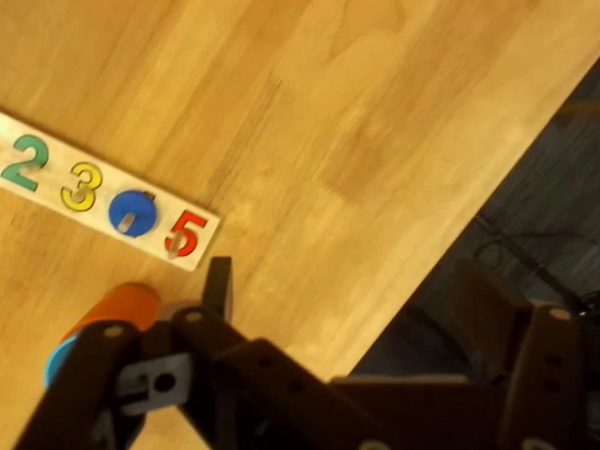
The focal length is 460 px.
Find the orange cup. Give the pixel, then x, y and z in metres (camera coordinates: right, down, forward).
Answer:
(126, 305), at (-0.134, 0.063, 0.346)

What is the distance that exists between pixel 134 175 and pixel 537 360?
335 millimetres

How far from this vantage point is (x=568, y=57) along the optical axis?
39.1cm

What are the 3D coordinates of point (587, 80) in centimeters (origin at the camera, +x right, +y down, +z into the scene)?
(69.2, -35.0, 116.8)

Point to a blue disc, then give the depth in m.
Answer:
(132, 213), 0.356 m

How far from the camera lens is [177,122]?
0.36m

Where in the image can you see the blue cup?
(59, 362)

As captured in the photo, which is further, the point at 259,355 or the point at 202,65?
the point at 202,65

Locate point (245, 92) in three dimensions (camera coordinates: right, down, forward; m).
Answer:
(-0.044, -0.105, 0.362)

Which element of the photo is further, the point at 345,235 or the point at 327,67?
the point at 345,235

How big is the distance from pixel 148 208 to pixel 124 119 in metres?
0.07

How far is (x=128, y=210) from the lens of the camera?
1.166ft

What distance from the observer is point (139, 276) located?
0.40 metres

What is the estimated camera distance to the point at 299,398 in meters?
0.08

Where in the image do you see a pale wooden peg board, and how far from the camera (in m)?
[79, 184], 0.354 m

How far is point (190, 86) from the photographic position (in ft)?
1.16

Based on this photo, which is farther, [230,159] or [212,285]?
[230,159]

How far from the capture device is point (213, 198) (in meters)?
0.38

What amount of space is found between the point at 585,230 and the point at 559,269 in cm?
12.3

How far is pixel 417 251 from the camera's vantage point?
425 mm

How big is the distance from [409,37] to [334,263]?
196 millimetres
